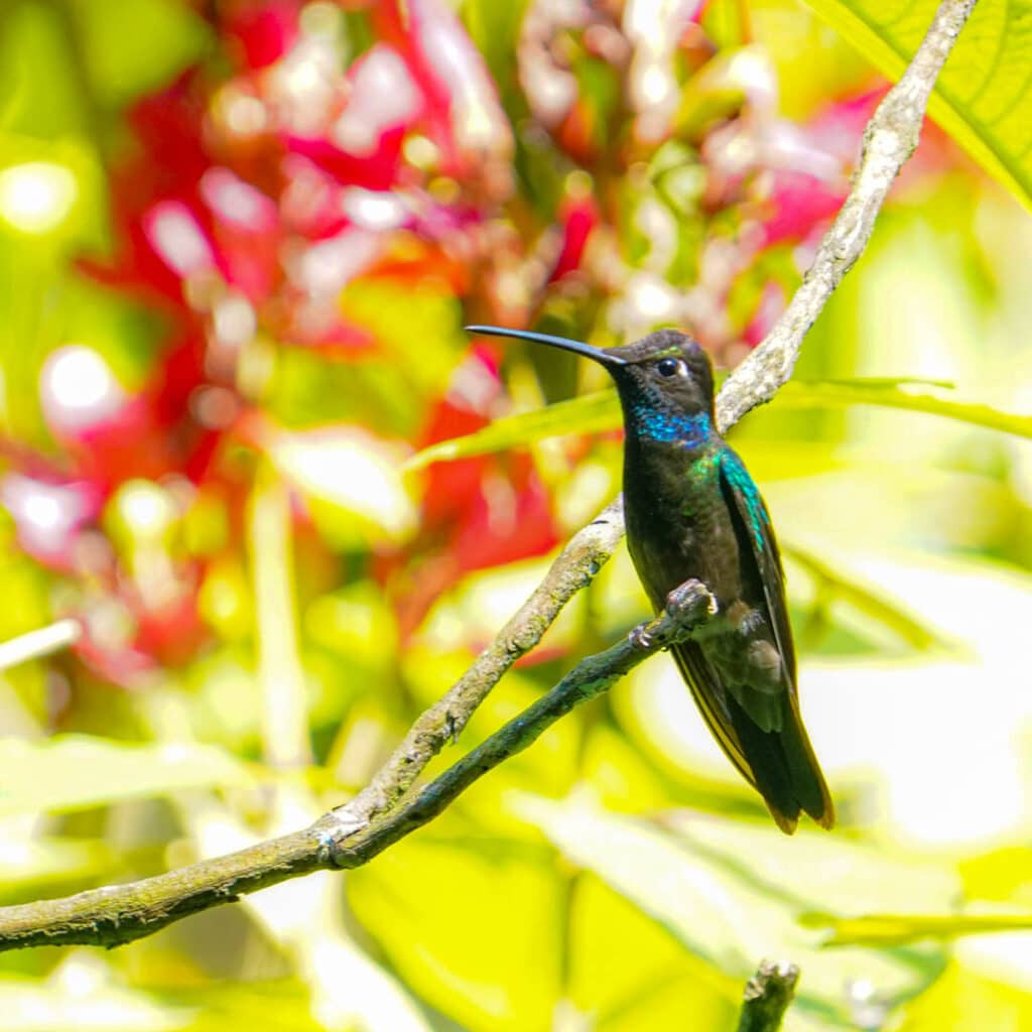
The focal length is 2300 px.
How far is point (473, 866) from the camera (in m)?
0.646
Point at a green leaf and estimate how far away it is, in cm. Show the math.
Pixel: (792, 392)
Endpoints: (405, 465), (1030, 418)
Apparent span = sqrt((1030 - 405)^2 + (465 - 418)^2) = 627 px
Physical span ≈ 12.5 cm
Depth = focal length * physical span / apparent span = 2300 * 12.5 / 627 = 45.9 cm
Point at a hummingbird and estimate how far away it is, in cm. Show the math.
Pixel: (715, 553)
Endpoints: (632, 347), (797, 821)
Apparent span = sqrt((797 - 632)^2 + (821 - 347)^2) = 502 px
Physical span ≈ 10.5 cm
Depth = focal length * physical span / apparent span = 2300 * 10.5 / 502 = 48.1 cm
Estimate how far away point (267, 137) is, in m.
0.621
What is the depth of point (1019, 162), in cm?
46.2
